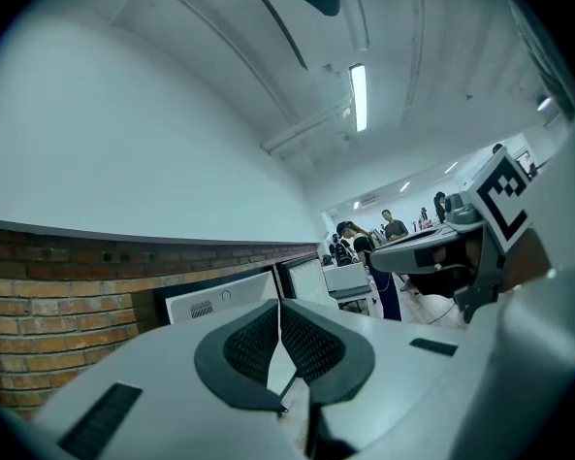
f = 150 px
<question>depth of the fridge at (217, 299)
Use cm. Roughly is fine. Leave out the unit.</question>
<answer>50</answer>
<question>camera to the surface at (290, 345) distance pls
Use cm. Roughly is fine. Leave out the unit.</question>
<answer>8</answer>
<question>Need depth of the surface at (271, 220) from the camera. Use cm. Roughly is fine. Leave out the unit.</question>
<answer>141</answer>
<question>Kindly provide the distance between the surface at (303, 177) and the fridge at (217, 299). Use cm. Roughly is fine. Leave out the unit.</question>
<answer>336</answer>
<question>camera to the surface at (345, 189) distance pls
Use cm. Roughly is fine. Leave out the unit.</question>
<answer>311</answer>
<question>Tell me the distance from the viewpoint to the surface at (184, 137). Use cm. Roughly is fine. Leave out the unit.</question>
<answer>67</answer>
<question>how far away is the surface at (303, 177) from the camera in this shot
Use cm. Roughly is fine. Leave out the unit.</question>
<answer>341</answer>
